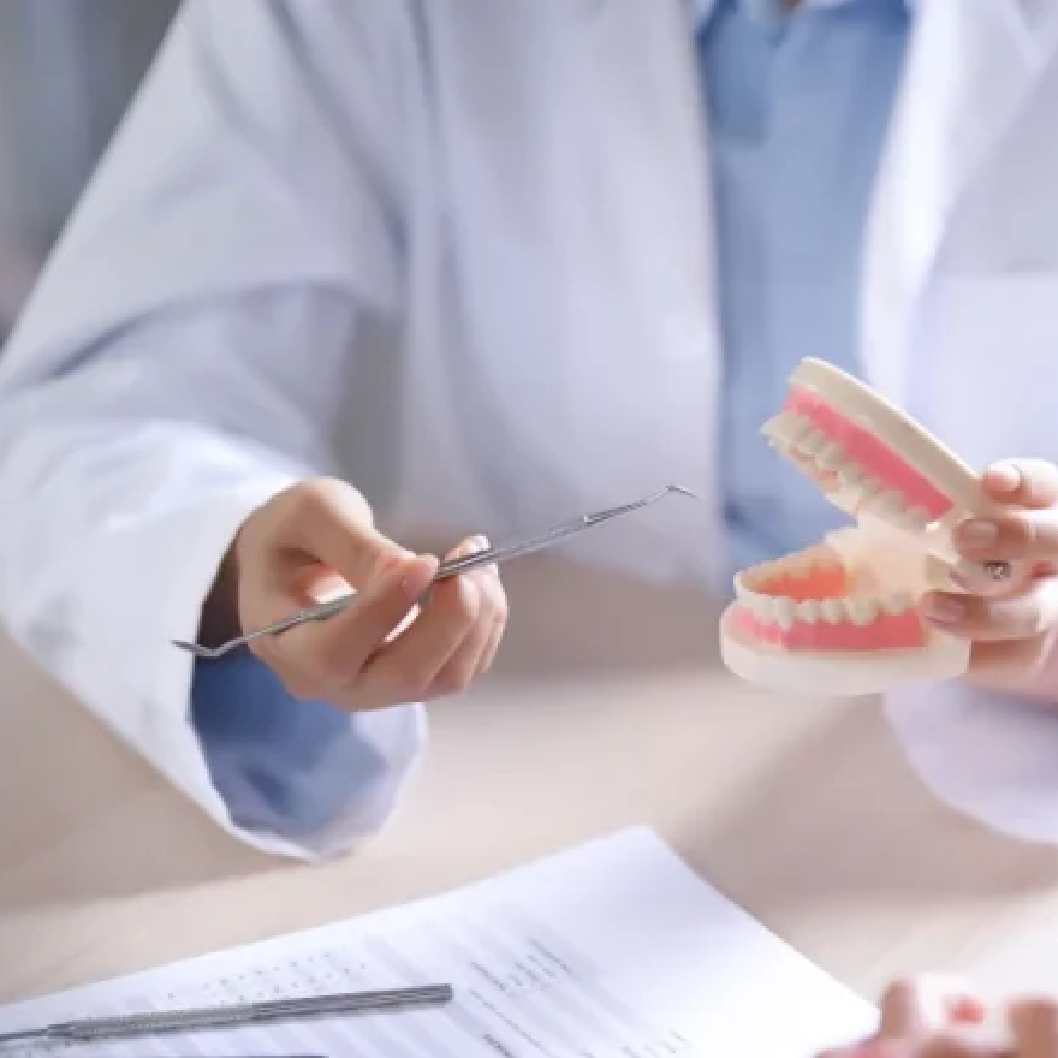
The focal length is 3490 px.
Which would the camera see as farther away: the spot at column 691, row 282 or the dental jaw model? -> spot at column 691, row 282
Checking: how far is the metal dental instrument at column 193, row 1015 from my camera right now (meters)? -> 1.05
Estimate the camera's range to the spot at column 640, row 58. (Unit: meters) -> 1.36
Which one is deeper in the image, the spot at column 732, row 852 or the spot at column 349, row 181? -> spot at column 349, row 181
How far does the dental jaw model at column 862, row 559 sit from the metal dental instrument at column 193, row 1015 (meters)? -> 0.26
Tell me the distance between the spot at column 732, row 852 and the spot at column 640, row 58. (Unit: meters) -> 0.37
